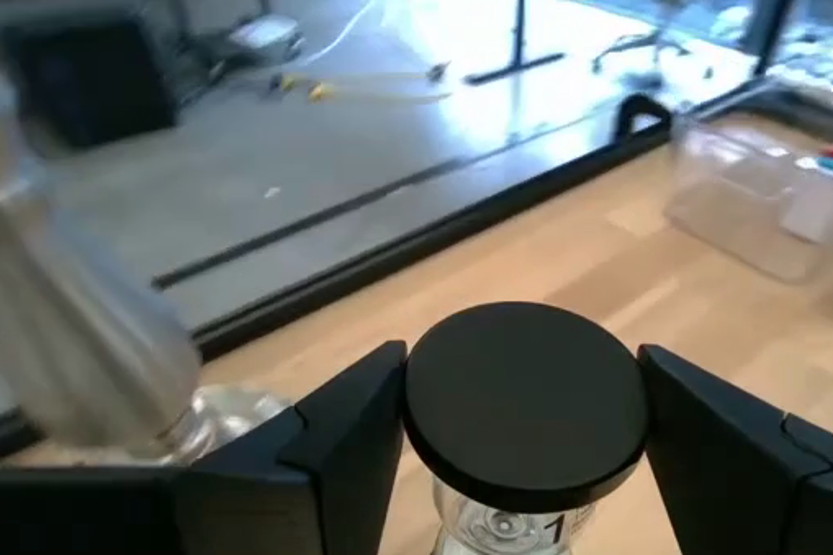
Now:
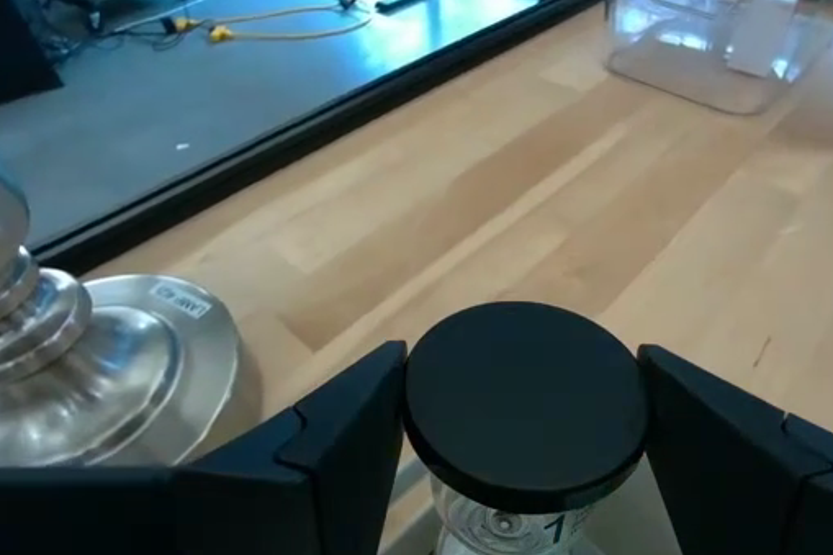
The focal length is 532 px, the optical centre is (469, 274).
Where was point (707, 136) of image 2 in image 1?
[752, 300]
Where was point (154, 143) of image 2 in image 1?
[246, 188]
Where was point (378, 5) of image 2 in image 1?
[466, 78]
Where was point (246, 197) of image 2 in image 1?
[334, 311]
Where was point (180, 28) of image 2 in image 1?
[285, 86]
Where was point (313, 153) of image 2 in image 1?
[394, 274]
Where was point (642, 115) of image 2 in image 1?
[692, 270]
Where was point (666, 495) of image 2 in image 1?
on the gripper
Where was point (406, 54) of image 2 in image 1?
[485, 133]
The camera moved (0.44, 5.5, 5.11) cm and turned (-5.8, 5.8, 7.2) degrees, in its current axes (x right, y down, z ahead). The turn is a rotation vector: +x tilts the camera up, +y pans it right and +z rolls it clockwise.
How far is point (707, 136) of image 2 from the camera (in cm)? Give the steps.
Same point in image 1: (752, 300)
Lens distortion: small
Without the rotation = (752, 300) rotated by (5.8, -5.8, -7.2) degrees = (685, 215)
Disparity in y = 215 - 136 = 79 px
Pixels from centre = 215 - 274 = -59 px
Depth = (focal length * move down - pixels from centre * move ahead) / disparity = (532 * 5.5 - (-59) * 5.11) / 79 = (2926 - (-301.49)) / 79 = 3227.49 / 79 = 40.9 cm
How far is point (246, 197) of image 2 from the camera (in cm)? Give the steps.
Same point in image 1: (334, 311)
Lens distortion: small
Without the rotation = (334, 311) rotated by (5.8, -5.8, -7.2) degrees = (278, 278)
Disparity in y = 278 - 197 = 81 px
Pixels from centre = 278 - 274 = 4 px
Depth = (focal length * move down - pixels from centre * move ahead) / disparity = (532 * 5.5 - 4 * 5.11) / 81 = (2926 - 20.44) / 81 = 2905.56 / 81 = 35.9 cm
